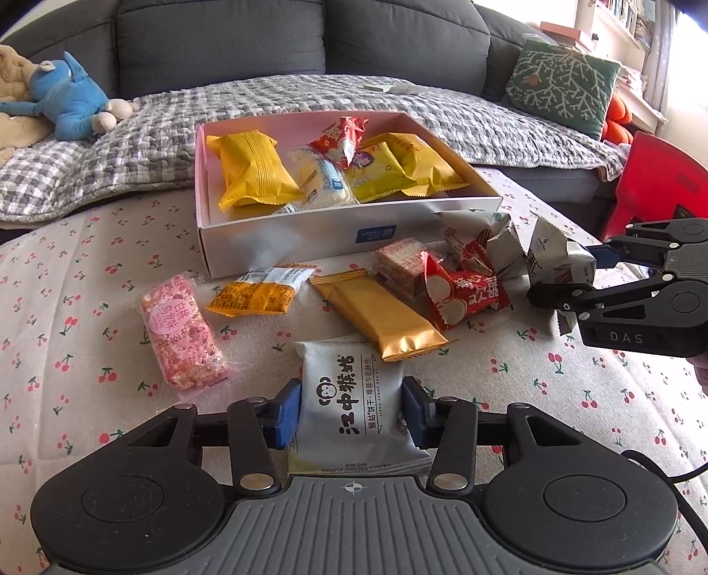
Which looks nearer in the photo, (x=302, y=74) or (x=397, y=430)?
(x=397, y=430)

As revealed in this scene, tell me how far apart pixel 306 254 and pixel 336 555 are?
0.210 m

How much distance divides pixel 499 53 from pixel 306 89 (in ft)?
2.925

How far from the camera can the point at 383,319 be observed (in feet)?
0.564

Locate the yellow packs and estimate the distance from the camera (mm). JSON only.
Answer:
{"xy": [252, 170], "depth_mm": 248}

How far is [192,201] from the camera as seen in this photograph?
11.95 inches

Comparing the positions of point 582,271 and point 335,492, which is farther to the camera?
point 582,271

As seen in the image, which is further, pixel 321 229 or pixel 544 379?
pixel 321 229

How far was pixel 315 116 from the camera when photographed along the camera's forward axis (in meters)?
0.334

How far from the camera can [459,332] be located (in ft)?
0.665

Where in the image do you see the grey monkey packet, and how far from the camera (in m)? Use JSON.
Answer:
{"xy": [352, 398], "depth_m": 0.134}

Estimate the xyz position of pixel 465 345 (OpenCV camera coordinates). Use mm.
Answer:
(68, 24, 196)

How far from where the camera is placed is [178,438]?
72 mm

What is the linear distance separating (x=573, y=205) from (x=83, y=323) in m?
0.918

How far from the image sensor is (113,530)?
0.038 meters

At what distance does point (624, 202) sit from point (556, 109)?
55.2 cm

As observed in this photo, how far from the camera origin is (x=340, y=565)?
40 millimetres

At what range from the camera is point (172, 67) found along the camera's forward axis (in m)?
0.546

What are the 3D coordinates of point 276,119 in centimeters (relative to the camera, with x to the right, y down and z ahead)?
(-8.7, -20.8, 31.9)

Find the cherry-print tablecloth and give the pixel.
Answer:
(67, 283)

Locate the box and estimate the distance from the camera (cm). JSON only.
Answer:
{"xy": [283, 243], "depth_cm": 21.9}
